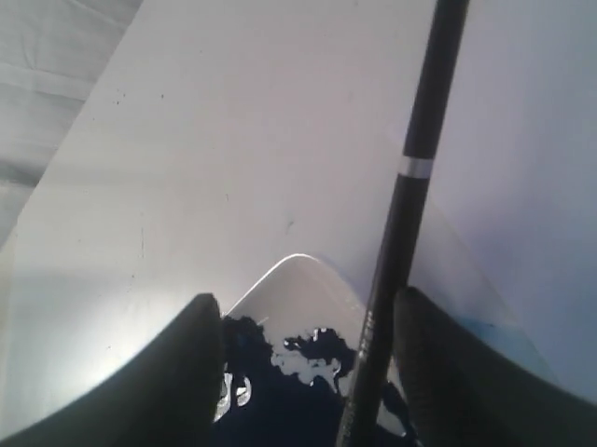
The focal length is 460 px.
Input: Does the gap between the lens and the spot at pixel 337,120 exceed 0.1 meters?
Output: Yep
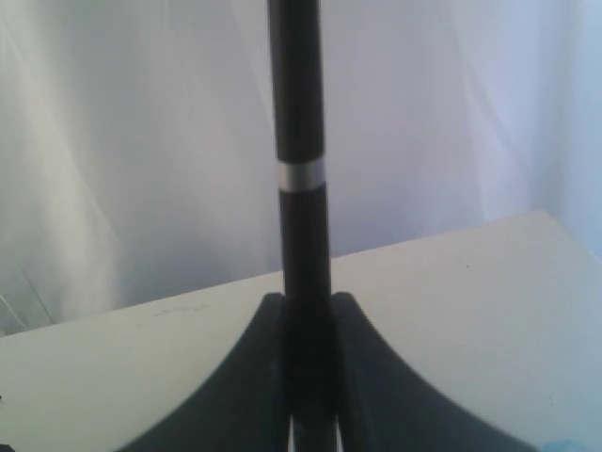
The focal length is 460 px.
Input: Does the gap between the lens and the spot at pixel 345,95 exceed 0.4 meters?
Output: Yep
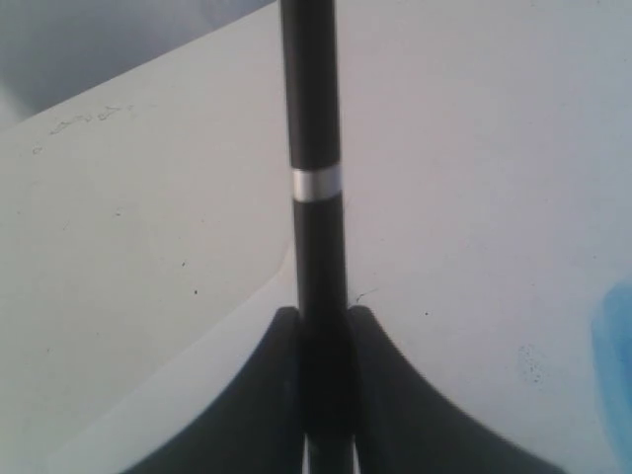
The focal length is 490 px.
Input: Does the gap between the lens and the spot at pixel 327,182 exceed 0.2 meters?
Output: Nope
